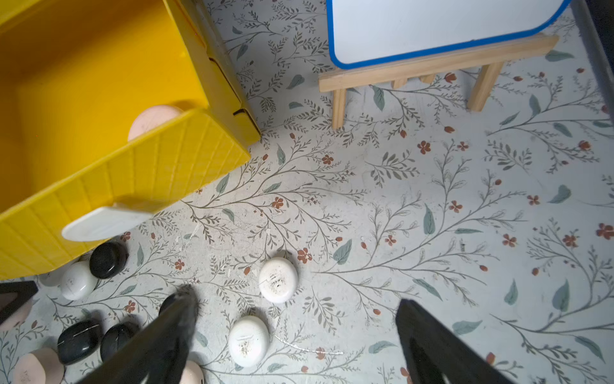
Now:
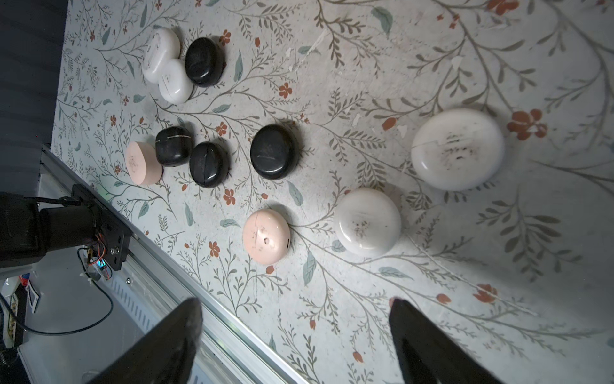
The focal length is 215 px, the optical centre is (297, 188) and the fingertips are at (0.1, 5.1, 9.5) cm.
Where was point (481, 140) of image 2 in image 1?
[284, 274]
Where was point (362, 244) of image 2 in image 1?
[249, 357]
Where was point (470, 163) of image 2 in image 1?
[283, 287]
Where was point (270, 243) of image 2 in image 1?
out of view
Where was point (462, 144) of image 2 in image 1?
[277, 278]
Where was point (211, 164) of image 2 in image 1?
[123, 343]
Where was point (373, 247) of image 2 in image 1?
[254, 357]
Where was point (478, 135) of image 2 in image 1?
[282, 272]
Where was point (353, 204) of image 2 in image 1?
[237, 332]
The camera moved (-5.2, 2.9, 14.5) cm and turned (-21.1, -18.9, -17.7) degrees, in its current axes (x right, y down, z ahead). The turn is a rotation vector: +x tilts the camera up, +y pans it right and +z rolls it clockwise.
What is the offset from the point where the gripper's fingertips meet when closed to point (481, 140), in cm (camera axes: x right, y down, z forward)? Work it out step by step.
In image 1: (284, 274)
Lens distortion: small
Corrected for the turn = (284, 274) rotated by (21.1, 18.9, 17.7) degrees = (342, 195)
Parallax in x = 342 - 481 = -139 px
Pixels from centre = 342 - 297 = 45 px
Depth = (focal length · move right - pixels from centre · move ahead) / parallax = (215 · (-5.2) - 45 · 14.5) / (-139) = (-1118 - 652.5) / (-139) = -1770.5 / (-139) = 12.7 cm
Right of the camera ≈ 10.9 cm
Down from the camera ≈ -2.6 cm
From the fingertips = (right, down, depth) - fingertips = (10.9, -2.6, 12.7) - (0.1, 5.1, 9.5) = (10.8, -7.7, 3.2) cm
Between the fingers? no
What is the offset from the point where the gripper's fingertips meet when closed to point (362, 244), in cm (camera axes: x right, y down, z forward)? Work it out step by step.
In image 1: (249, 357)
Lens distortion: small
Corrected for the turn = (249, 357) rotated by (21.1, 18.9, 17.7) degrees = (294, 243)
Parallax in x = 294 - 362 = -68 px
Pixels from centre = 294 - 297 = -3 px
Depth = (focal length · move right - pixels from centre · move ahead) / parallax = (215 · (-5.2) - (-3) · 14.5) / (-68) = (-1118 - (-43.5)) / (-68) = -1074.5 / (-68) = 15.8 cm
Right of the camera ≈ 4.8 cm
Down from the camera ≈ 3.8 cm
From the fingertips = (right, down, depth) - fingertips = (4.8, 3.8, 15.8) - (0.1, 5.1, 9.5) = (4.7, -1.3, 6.3) cm
Between the fingers? no
